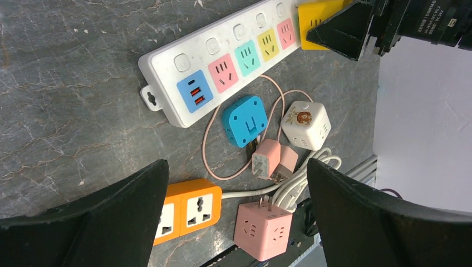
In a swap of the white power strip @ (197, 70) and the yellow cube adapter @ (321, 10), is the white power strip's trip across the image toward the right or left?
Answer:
right
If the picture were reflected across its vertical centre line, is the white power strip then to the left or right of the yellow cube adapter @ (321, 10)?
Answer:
right
